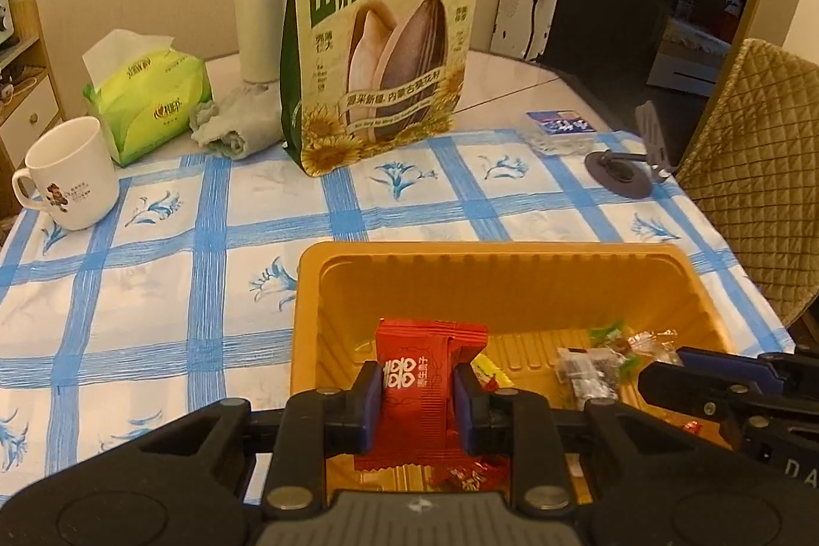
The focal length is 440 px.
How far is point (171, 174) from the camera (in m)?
0.392
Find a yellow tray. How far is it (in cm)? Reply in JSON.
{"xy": [537, 297], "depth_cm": 29.1}
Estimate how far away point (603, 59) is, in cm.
81.4
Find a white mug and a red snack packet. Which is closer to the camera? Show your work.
White mug: at (69, 164), depth ≈ 28.1 cm
Red snack packet: at (419, 356), depth ≈ 14.0 cm
Depths: 14.0 < 28.1
Closer to the camera: red snack packet
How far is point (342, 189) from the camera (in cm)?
39.7
